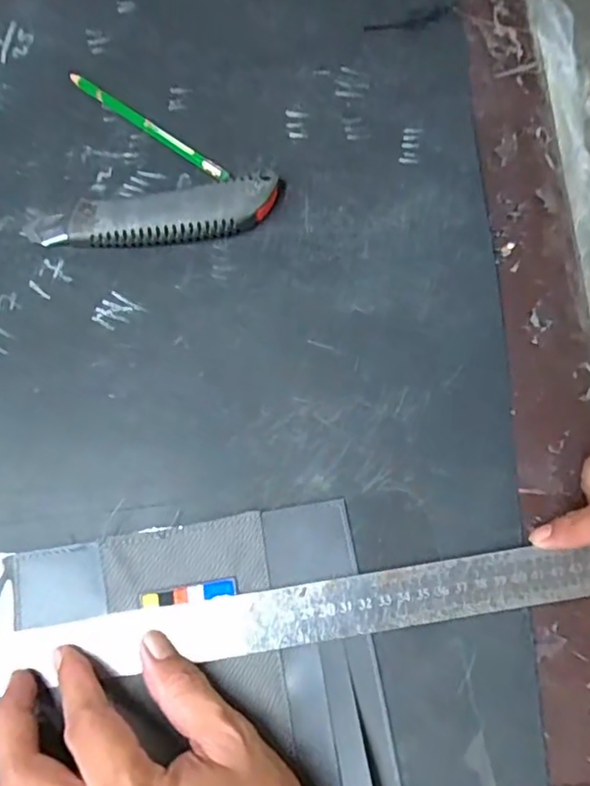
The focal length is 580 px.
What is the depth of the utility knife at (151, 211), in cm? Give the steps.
Edges: (25, 235), (277, 199)
True size across the line of sight: about 15.7 cm
Size in pixels = sqrt((277 - 25)^2 + (235 - 199)^2) = 255 px
Distance = focal length * true size / size in pixels = 580 * 15.7 / 255 = 35.7 cm
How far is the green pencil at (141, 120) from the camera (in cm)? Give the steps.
Edges: (69, 76), (229, 179)
True size across the line of sight: about 12.6 cm
Size in pixels = sqrt((229 - 69)^2 + (179 - 76)^2) = 190 px
Distance = focal length * true size / size in pixels = 580 * 12.6 / 190 = 38.5 cm
